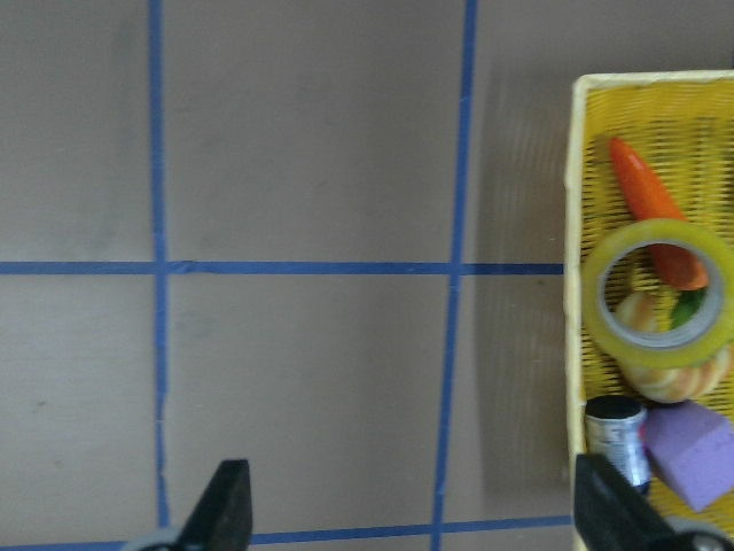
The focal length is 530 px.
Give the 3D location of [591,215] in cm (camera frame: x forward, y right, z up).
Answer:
(45.0, 18.7, 5.1)

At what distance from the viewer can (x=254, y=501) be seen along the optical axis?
46.1cm

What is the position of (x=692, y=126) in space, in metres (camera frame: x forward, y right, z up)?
(0.445, 0.270, 0.124)

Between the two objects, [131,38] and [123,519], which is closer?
[131,38]

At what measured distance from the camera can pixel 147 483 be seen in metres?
0.447

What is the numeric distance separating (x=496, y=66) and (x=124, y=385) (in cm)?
39.2

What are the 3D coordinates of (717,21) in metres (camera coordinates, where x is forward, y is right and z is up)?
(0.438, 0.288, 0.211)

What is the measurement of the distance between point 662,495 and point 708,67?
379 millimetres

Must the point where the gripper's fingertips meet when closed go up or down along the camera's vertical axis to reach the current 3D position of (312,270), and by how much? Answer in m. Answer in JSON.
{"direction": "up", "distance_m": 0.062}

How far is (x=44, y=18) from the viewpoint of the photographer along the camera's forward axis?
379 mm

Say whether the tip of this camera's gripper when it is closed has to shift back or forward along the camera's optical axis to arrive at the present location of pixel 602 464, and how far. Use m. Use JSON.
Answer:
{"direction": "back", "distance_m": 0.025}

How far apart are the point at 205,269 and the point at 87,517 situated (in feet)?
0.771

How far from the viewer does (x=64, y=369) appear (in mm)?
423

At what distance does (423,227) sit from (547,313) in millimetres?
134

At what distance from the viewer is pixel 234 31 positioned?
395 millimetres

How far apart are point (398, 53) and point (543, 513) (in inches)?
16.77

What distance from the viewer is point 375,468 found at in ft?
1.538

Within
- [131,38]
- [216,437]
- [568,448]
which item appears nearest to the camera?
[131,38]

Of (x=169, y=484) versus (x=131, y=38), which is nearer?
(x=131, y=38)

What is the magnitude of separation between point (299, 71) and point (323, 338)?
0.692 ft

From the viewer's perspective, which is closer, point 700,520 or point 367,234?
point 367,234

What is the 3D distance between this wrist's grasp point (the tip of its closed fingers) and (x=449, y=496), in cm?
35.7

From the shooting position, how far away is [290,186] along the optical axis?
0.419 meters

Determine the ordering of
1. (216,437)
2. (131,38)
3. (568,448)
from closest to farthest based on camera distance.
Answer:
(131,38) → (216,437) → (568,448)

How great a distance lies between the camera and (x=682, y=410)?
0.450 m

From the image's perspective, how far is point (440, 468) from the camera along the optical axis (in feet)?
1.563

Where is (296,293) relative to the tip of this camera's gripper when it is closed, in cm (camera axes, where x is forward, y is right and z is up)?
(27.4, -7.1, 4.3)
